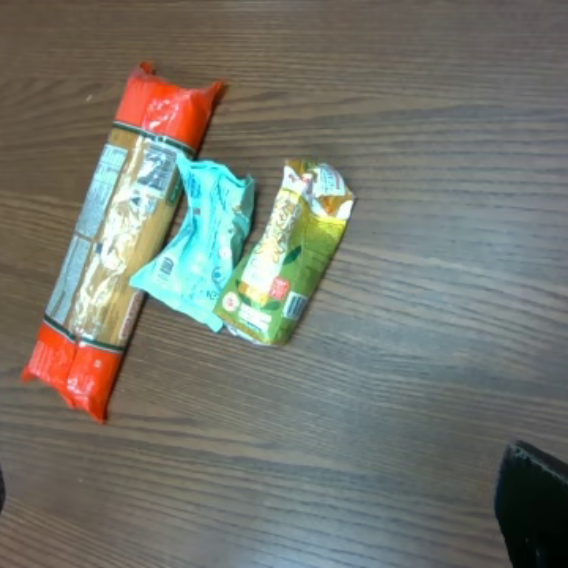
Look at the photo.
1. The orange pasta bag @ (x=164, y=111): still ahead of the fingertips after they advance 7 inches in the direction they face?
yes
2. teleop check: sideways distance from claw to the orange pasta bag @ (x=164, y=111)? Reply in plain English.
Best guess: 2.8 inches left.
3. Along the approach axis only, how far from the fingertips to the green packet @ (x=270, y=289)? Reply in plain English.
10.2 inches.
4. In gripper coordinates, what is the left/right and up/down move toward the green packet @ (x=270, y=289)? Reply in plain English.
The gripper should go 0.6 inches right and 3.4 inches down.
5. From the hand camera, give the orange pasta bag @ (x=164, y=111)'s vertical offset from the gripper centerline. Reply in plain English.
Offset is 0.9 inches up.
